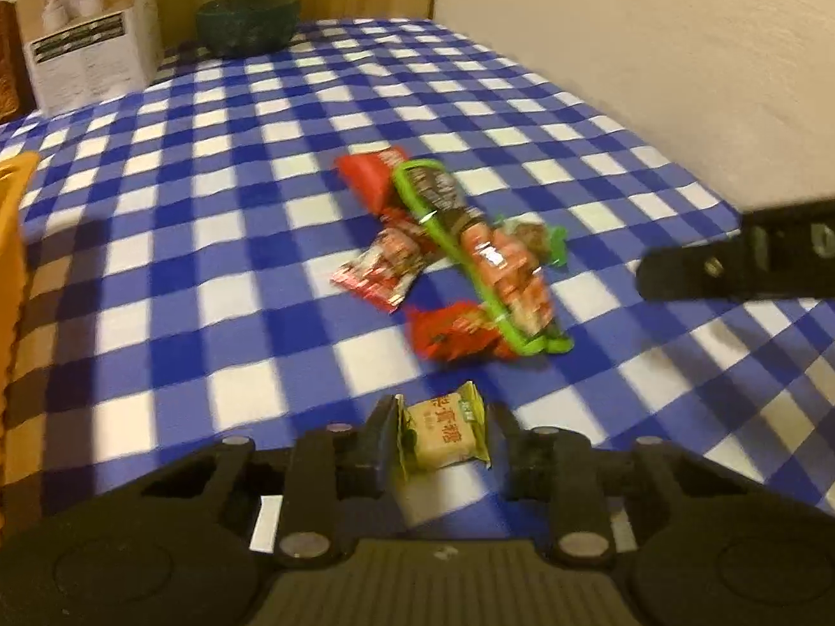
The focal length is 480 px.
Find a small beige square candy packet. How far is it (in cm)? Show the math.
Position in the image: (445, 430)
Edge pixels: (435, 398), (447, 467)
Apparent size = sqrt((447 - 435)^2 + (467 - 398)^2) = 70 px
Physical size: about 2.3 cm
Depth = focal length * physical size / apparent size = 480 * 2.3 / 70 = 15.8 cm
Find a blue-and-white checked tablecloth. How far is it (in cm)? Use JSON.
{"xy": [585, 157], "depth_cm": 34.1}
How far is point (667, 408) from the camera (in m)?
0.184
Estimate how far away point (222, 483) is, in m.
0.074
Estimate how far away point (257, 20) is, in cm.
42.0
